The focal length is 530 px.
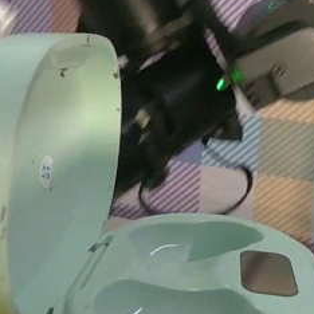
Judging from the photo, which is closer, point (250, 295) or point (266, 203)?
point (250, 295)

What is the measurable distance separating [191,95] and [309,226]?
1.769 feet

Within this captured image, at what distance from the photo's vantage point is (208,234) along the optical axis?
0.302 ft

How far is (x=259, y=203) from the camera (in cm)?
80.0

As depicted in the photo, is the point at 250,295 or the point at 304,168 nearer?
the point at 250,295

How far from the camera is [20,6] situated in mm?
869

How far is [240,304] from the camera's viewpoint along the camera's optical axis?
0.228 ft

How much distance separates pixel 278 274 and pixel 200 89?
0.766 feet

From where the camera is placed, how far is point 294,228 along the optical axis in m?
0.789

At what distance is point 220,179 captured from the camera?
816 millimetres

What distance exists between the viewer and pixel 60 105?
0.273 feet

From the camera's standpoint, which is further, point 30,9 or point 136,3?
point 30,9

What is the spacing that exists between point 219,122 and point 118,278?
0.251 m

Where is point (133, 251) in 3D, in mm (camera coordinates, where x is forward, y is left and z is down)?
(82, 3, 14)

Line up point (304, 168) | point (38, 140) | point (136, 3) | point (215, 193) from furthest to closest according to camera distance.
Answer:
1. point (215, 193)
2. point (304, 168)
3. point (136, 3)
4. point (38, 140)

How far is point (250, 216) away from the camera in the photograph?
813mm

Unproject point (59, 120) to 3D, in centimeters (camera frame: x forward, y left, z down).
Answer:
(8.4, 1.5, -0.6)

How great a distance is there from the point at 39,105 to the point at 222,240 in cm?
3.8

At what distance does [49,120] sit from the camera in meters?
0.080

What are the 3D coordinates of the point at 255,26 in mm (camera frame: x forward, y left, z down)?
(288, -55, -73)

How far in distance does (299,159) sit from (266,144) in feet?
0.175

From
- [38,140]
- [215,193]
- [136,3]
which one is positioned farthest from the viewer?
[215,193]
